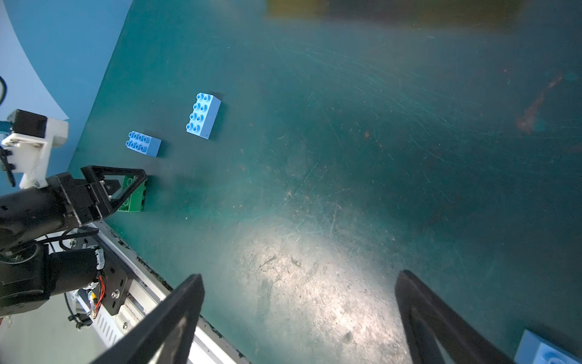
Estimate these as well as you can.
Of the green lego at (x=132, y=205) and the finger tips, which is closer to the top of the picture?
the green lego at (x=132, y=205)
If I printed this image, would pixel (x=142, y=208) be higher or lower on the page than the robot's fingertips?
higher
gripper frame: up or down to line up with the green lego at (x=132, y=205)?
down
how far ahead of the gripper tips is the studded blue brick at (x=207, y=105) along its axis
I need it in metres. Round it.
0.27 m
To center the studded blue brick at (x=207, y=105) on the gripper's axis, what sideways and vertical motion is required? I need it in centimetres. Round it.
13 cm left, then 3 cm up
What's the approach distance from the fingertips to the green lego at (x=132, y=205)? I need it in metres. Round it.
0.23 m
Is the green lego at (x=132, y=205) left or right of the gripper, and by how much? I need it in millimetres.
269 mm left
